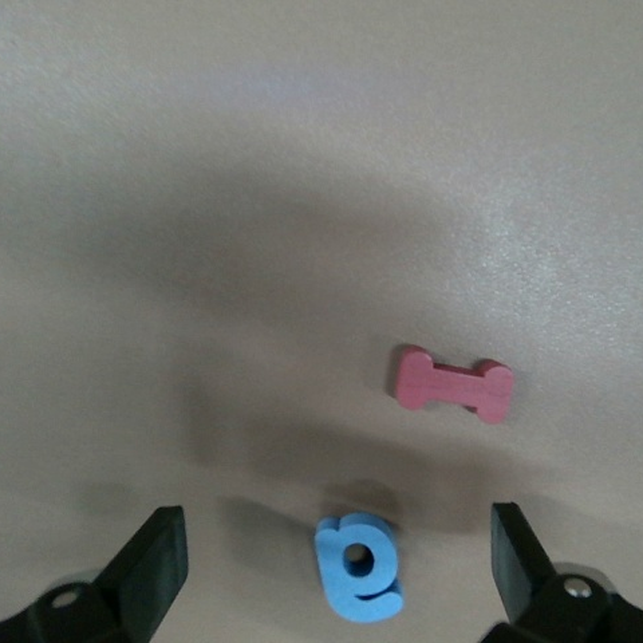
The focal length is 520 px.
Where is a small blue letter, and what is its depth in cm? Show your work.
Position in the image: (363, 588)
Edge pixels: (320, 574), (396, 562)
Size in pixels = √((396 − 320)² + (574 − 562)²) = 77 px
Physical size ≈ 2.4 cm
Depth = focal length × physical size ÷ size in pixels = 520 × 2.4 ÷ 77 = 16.2 cm
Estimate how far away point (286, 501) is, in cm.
16.0
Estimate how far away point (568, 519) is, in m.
0.16
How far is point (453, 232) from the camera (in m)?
0.15
